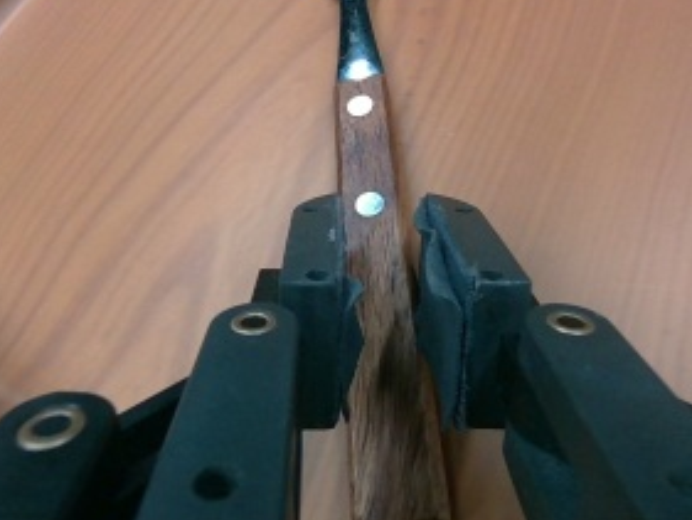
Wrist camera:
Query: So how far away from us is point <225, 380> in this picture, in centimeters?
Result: Roughly 6.3 centimeters
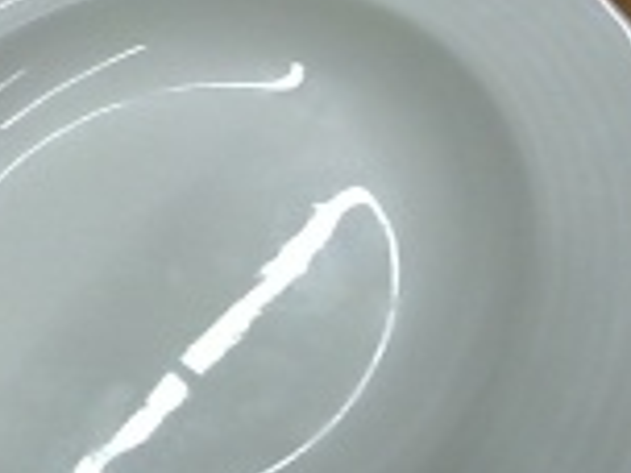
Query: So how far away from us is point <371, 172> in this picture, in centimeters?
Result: Roughly 20.1 centimeters
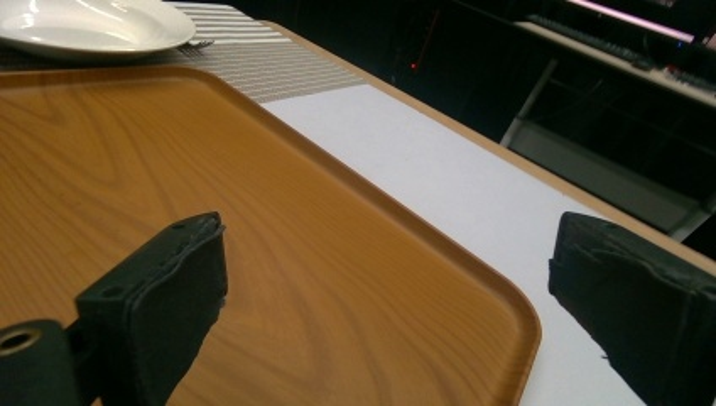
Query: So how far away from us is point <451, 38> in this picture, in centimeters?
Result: Roughly 168.4 centimeters
